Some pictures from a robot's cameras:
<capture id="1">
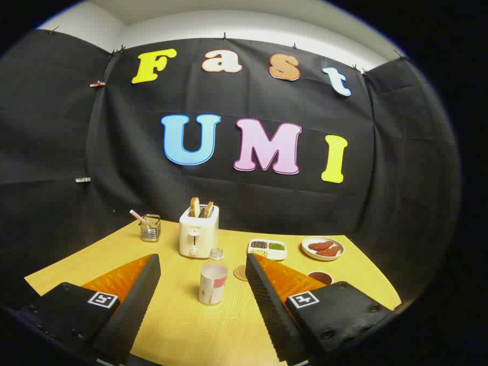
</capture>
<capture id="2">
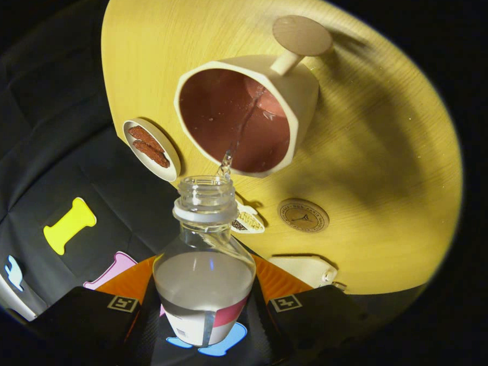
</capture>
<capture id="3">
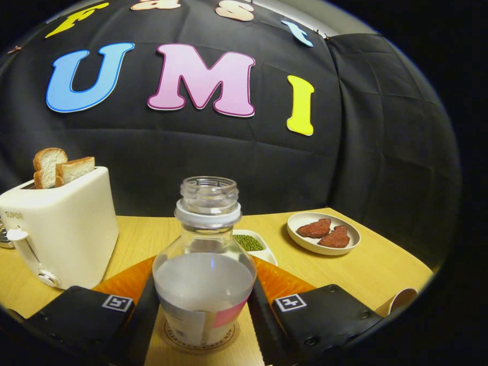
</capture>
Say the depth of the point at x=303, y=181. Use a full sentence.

The point at x=303, y=181 has a depth from the camera of 785 mm.

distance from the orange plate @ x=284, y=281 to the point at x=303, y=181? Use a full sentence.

The point at x=303, y=181 lies at a distance from the orange plate @ x=284, y=281 of about 736 mm.

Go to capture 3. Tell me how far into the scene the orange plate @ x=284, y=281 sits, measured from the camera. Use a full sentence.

The photo places the orange plate @ x=284, y=281 at a depth of 95 mm.

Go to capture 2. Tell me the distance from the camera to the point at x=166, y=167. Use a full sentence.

The distance from the camera to the point at x=166, y=167 is 458 mm.

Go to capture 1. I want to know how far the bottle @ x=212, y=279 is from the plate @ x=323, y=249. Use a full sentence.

Measured point to point, the bottle @ x=212, y=279 and the plate @ x=323, y=249 are 577 mm apart.

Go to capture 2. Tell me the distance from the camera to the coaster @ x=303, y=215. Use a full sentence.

The distance between the lens and the coaster @ x=303, y=215 is 311 mm.

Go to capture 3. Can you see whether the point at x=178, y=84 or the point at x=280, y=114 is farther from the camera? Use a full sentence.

Given the point at x=178, y=84 and the point at x=280, y=114, the farther one from the lens is the point at x=280, y=114.

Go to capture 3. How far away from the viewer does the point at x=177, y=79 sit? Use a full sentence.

The z-distance from the camera to the point at x=177, y=79 is 454 mm.

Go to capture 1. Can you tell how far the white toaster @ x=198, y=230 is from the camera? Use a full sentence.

The white toaster @ x=198, y=230 appears at a camera distance of 568 mm.

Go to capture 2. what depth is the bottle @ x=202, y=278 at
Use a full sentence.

The distance between the camera and the bottle @ x=202, y=278 comes out to 80 mm.

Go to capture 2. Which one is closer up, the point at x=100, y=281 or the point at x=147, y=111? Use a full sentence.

Out of the point at x=100, y=281 and the point at x=147, y=111, closest to the camera is the point at x=147, y=111.

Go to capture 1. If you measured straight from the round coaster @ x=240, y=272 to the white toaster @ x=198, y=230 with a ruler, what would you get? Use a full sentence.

The vector from the round coaster @ x=240, y=272 to the white toaster @ x=198, y=230 has a length of 227 mm.

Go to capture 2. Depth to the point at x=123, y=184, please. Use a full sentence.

The camera sees the point at x=123, y=184 at a depth of 649 mm.

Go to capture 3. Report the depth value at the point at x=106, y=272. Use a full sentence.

From where the picture was taken, the point at x=106, y=272 is about 191 mm away.

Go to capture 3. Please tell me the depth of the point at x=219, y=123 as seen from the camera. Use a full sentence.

The z-distance from the camera to the point at x=219, y=123 is 553 mm.

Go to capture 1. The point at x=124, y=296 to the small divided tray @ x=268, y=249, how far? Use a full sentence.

The small divided tray @ x=268, y=249 lies at a distance from the point at x=124, y=296 of about 724 mm.

